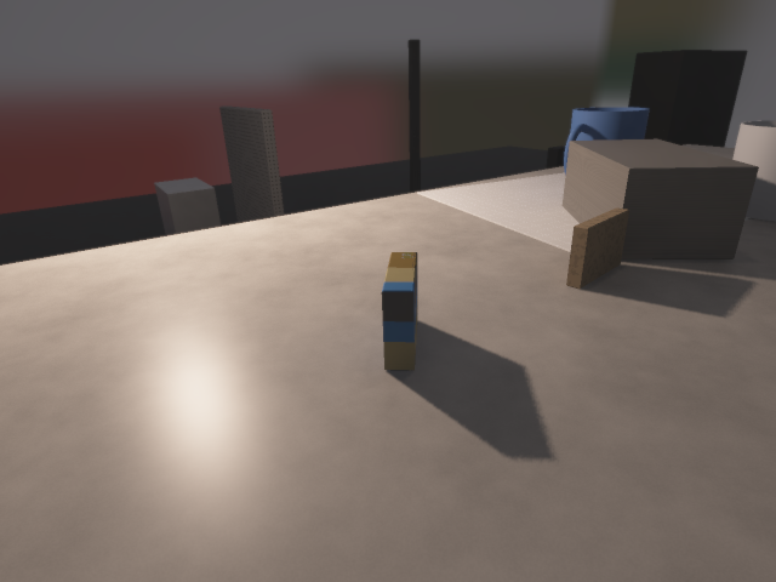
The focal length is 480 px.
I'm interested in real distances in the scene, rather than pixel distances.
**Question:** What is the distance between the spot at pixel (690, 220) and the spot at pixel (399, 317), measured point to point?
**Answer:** around 12.1 inches

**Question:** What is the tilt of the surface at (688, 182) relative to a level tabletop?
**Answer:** around 90°

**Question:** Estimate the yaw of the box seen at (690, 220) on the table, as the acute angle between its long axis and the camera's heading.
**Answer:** around 6°

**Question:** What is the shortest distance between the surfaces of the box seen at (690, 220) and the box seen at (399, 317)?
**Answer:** around 8.4 inches

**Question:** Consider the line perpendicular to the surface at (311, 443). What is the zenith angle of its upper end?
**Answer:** around 0°

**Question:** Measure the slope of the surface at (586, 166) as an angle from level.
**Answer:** around 90°

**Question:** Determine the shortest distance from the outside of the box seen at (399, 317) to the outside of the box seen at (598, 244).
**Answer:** around 5.3 inches

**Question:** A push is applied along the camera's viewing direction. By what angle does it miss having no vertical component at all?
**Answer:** around 24°

